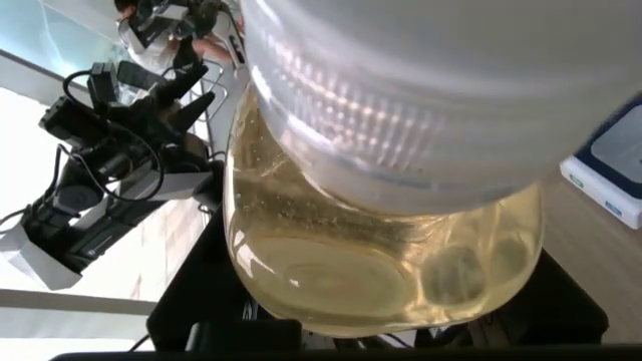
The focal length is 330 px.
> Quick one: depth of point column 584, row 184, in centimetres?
Close to 35.4 centimetres.
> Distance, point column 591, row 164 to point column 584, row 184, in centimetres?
Somewhere around 2.6 centimetres.
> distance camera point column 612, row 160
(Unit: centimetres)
I'd say 32.8 centimetres.
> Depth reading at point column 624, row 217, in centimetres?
About 33.7 centimetres from the camera.
